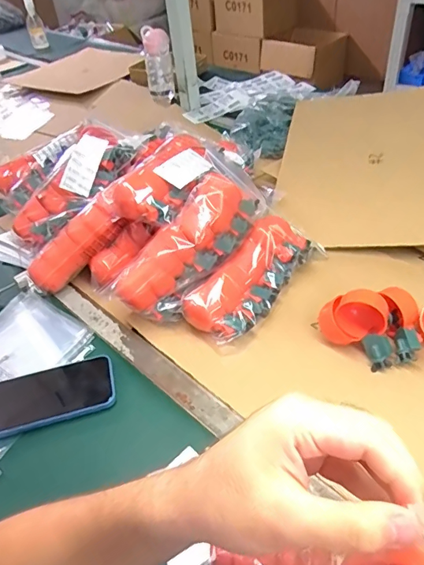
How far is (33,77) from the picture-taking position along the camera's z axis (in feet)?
4.986

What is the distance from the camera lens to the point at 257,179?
96.4 centimetres

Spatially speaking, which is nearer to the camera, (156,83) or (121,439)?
(121,439)

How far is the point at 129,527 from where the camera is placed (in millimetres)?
265

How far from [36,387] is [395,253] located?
575 millimetres

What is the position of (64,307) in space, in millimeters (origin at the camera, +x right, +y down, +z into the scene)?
(-235, 39, 707)

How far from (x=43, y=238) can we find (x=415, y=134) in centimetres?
71.7

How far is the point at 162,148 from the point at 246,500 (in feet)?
2.017

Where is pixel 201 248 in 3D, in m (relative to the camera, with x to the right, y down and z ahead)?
(-0.015, -0.049, 0.637)

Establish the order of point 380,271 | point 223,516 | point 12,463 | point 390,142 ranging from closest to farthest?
point 223,516, point 12,463, point 380,271, point 390,142

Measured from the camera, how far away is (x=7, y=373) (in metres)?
0.616

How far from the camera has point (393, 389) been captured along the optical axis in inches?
21.49

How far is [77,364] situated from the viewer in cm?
60.5

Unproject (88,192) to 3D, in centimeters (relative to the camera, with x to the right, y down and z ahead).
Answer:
(-20.8, -15.2, 74.8)

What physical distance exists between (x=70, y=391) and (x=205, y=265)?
0.257 metres

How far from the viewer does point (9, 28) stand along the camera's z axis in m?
2.172

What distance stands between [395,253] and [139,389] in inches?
17.95

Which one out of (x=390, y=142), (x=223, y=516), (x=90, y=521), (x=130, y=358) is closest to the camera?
(x=223, y=516)

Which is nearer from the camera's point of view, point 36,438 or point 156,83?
point 36,438

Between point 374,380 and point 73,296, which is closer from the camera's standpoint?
point 374,380

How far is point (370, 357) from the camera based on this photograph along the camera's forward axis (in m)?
0.572

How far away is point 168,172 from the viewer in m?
0.653

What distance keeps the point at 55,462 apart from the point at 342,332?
0.389 metres
